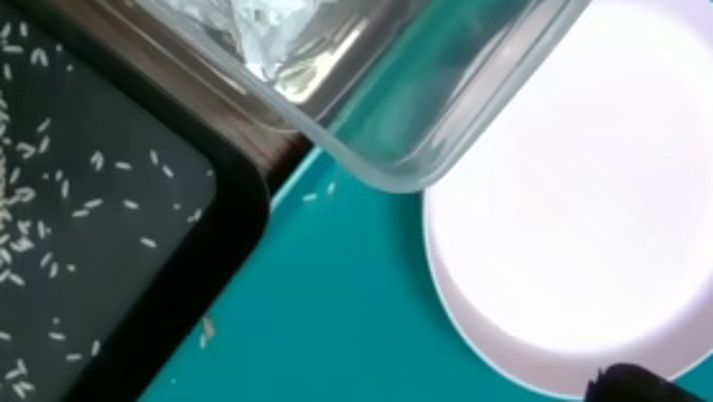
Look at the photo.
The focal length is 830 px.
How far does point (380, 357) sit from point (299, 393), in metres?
around 0.040 m
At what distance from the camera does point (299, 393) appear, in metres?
around 0.376 m
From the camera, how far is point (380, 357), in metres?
around 0.387 m
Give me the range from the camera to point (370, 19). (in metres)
around 0.343 m
